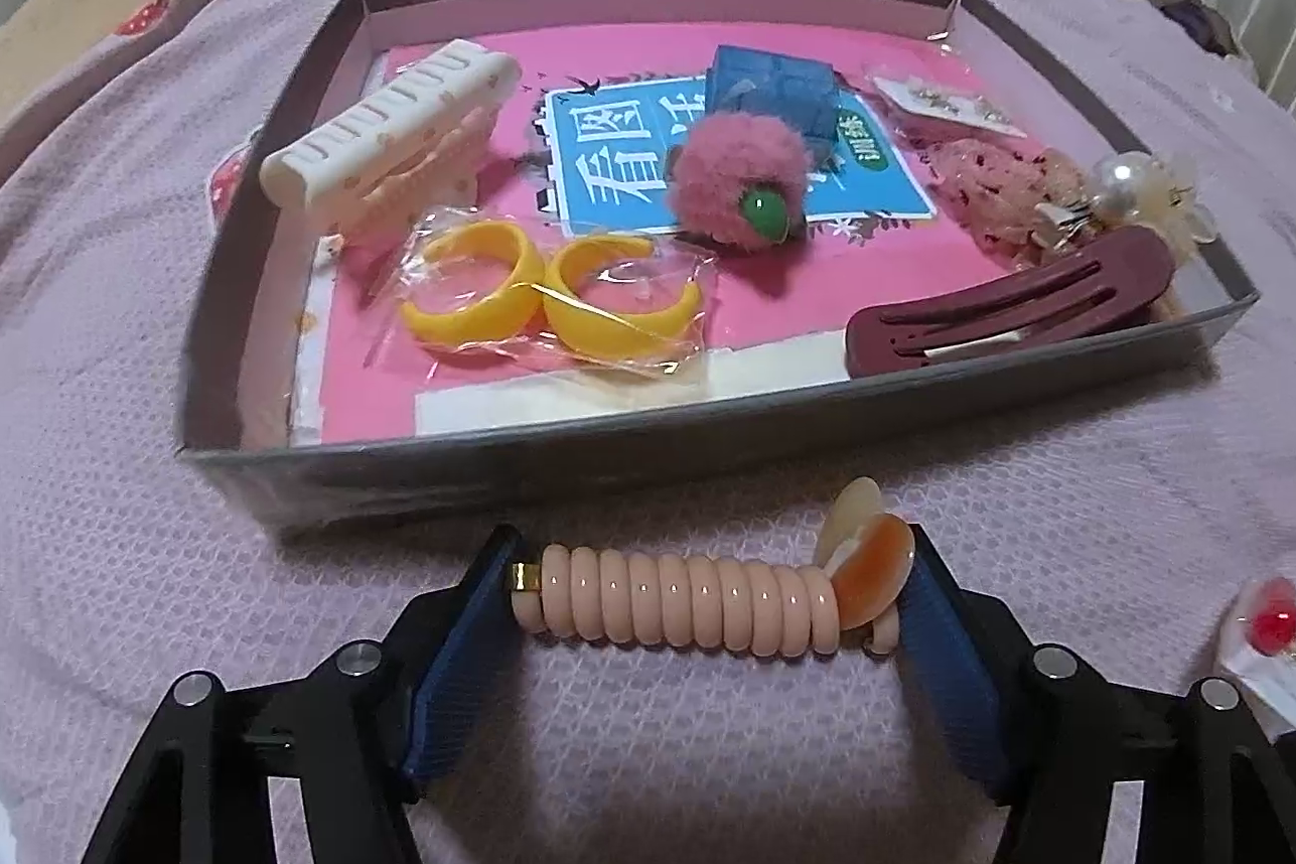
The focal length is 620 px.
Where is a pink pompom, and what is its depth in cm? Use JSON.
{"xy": [730, 153], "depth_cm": 14.6}
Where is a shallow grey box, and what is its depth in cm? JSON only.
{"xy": [238, 367], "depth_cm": 10.7}
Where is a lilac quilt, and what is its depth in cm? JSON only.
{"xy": [668, 849], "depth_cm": 9.1}
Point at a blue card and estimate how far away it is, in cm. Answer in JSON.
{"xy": [612, 135], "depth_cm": 19.1}
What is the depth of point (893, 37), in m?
0.278
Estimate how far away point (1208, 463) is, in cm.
15.1
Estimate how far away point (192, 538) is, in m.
0.104
